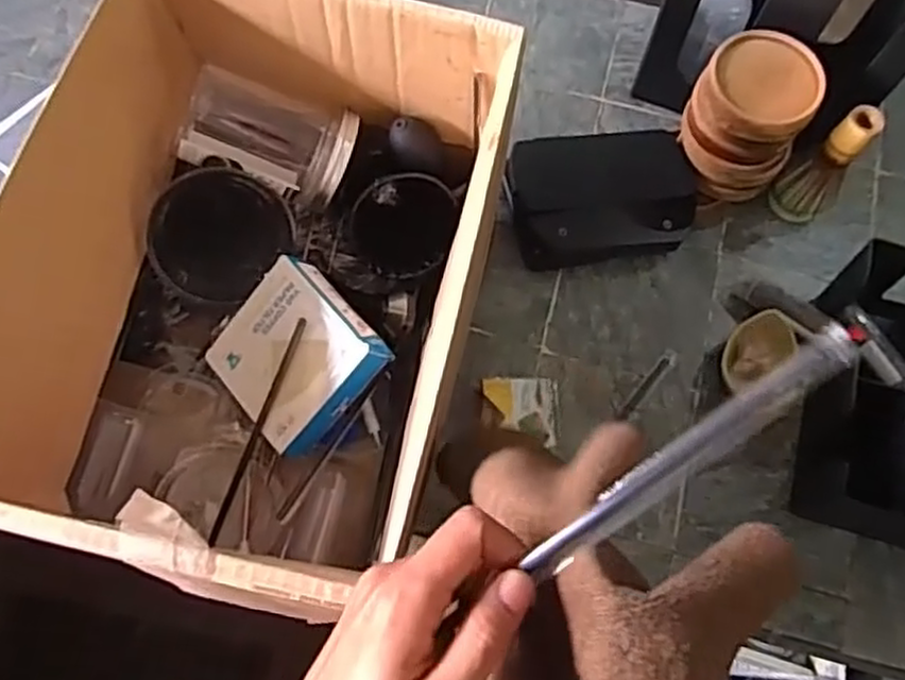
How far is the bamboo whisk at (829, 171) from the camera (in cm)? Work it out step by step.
Endpoints: (775, 215), (884, 115)
Real size ≈ 13.9 cm
Size in pixels = √((884 − 775)² + (215 − 115)²) = 148 px
Focal length ≈ 770 px
Distance from the camera = focal length × real size / size in pixels = 770 × 13.9 / 148 = 72.3 cm
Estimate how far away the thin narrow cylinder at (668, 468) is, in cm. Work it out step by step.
Endpoints: (527, 573), (851, 337)
Real size ≈ 16.0 cm
Size in pixels = √((851 − 527)² + (573 − 337)²) = 401 px
Distance from the camera = focal length × real size / size in pixels = 770 × 16.0 / 401 = 30.7 cm
